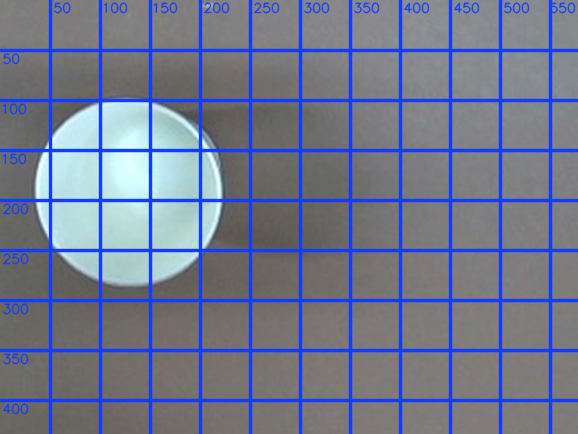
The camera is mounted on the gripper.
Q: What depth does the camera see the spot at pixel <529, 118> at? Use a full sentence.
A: Along the camera's viewing axis, the spot at pixel <529, 118> is 40.3 cm out.
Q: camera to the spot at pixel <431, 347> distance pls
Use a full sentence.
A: From the viewpoint of this photo, the spot at pixel <431, 347> is 42.6 cm away.
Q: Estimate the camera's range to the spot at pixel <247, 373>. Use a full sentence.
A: The spot at pixel <247, 373> lies at roughly 43.3 cm from the camera.
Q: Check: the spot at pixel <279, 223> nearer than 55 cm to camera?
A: yes
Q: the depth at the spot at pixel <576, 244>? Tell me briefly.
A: The spot at pixel <576, 244> sits 41.3 cm from the camera.
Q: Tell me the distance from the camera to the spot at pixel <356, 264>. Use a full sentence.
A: The range from the camera to the spot at pixel <356, 264> is 42.0 cm.
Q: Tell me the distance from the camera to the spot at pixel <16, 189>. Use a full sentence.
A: The estimated depth of the spot at pixel <16, 189> from the camera is 42.2 cm.
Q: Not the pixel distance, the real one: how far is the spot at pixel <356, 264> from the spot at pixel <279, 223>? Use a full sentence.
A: The real-world distance between the spot at pixel <356, 264> and the spot at pixel <279, 223> is approximately 4.4 cm.
